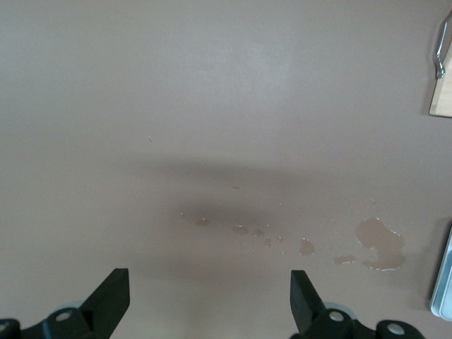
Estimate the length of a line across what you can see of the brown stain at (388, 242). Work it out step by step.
Physical size ≈ 7.0 cm
Endpoints: (367, 247), (403, 239)
Apparent size = √((403 − 367)² + (247 − 239)²) = 37 px
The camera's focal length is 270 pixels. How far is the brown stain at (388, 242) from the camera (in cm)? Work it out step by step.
Depth = focal length × physical size / apparent size = 270 × 7.0 / 37 = 51.1 cm
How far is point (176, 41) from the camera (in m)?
0.461
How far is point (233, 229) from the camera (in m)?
0.531
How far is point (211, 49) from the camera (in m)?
0.462
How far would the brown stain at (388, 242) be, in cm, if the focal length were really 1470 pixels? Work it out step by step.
Depth = focal length × physical size / apparent size = 1470 × 7.0 / 37 = 278.1 cm
